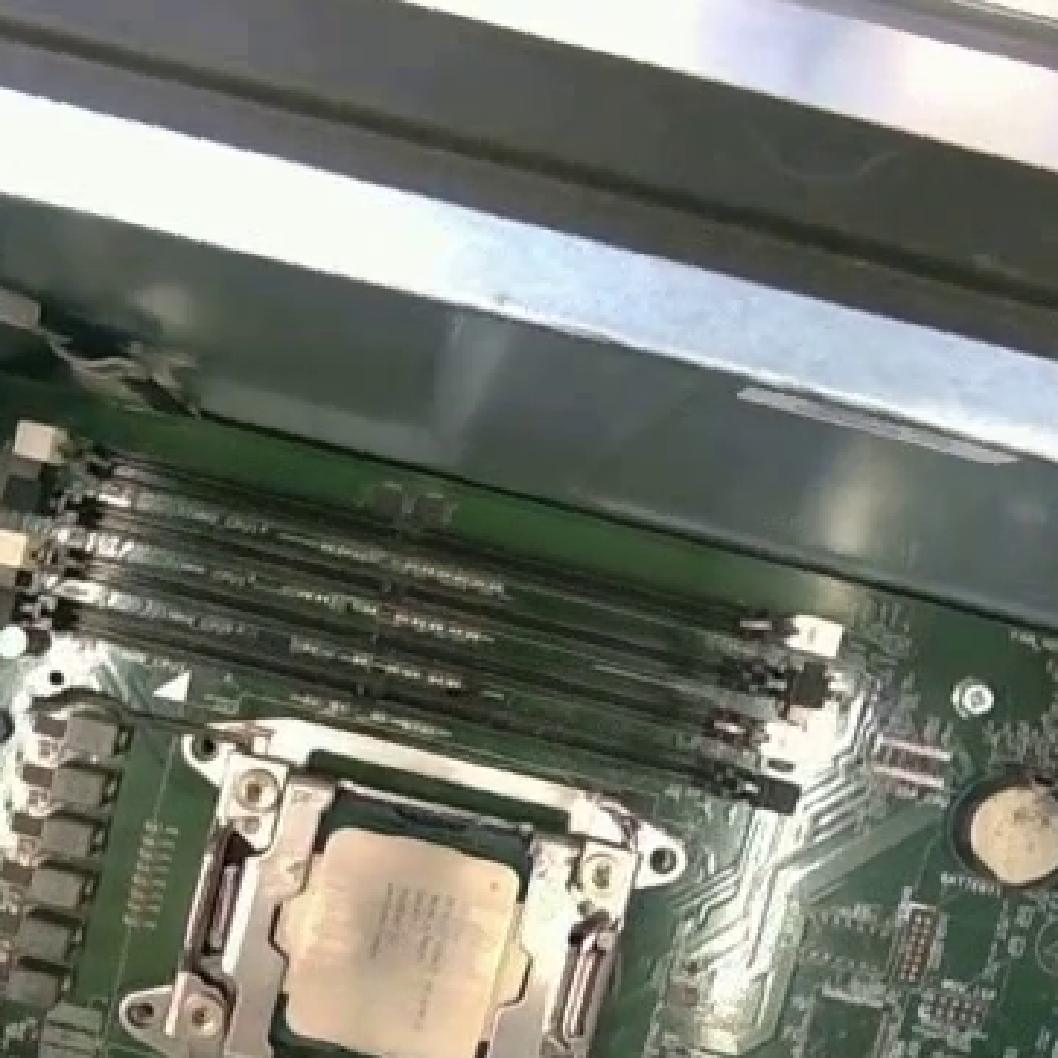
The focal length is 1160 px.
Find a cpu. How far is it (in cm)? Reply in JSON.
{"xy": [397, 928], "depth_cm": 22.5}
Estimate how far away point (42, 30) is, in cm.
7.7
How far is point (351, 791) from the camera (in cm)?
22.5
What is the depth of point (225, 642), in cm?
22.9
